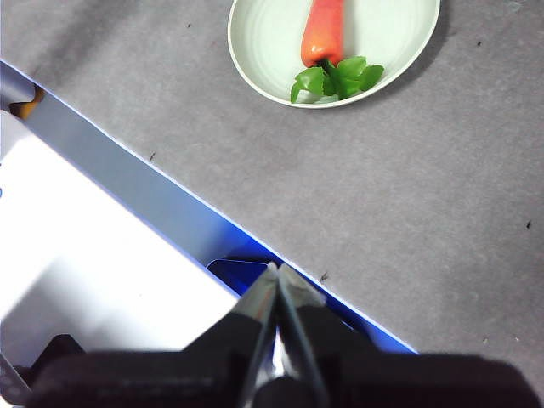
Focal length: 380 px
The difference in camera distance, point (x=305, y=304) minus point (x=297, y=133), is -26.5cm.
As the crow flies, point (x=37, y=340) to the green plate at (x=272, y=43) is 38.7cm.
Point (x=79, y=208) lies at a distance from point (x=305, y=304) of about 38.3cm.
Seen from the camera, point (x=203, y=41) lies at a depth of 42.3cm.
